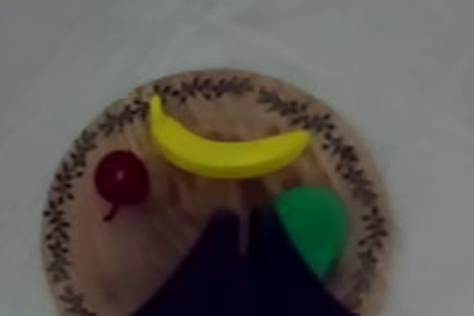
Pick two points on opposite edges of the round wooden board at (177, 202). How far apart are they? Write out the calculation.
Actual size ≈ 30.1 cm
Edge pixels: (44, 212), (384, 187)
Apparent size = √((384 - 44)² + (212 - 187)²) = 341 px
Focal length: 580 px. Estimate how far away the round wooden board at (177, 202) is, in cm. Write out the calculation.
Depth = focal length × actual size / apparent size = 580 × 30.1 / 341 = 51.2 cm
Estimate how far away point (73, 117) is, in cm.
53.4
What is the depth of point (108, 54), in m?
0.560
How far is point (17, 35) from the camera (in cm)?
57.3
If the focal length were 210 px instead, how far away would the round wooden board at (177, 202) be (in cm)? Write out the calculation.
Depth = focal length × actual size / apparent size = 210 × 30.1 / 341 = 18.5 cm
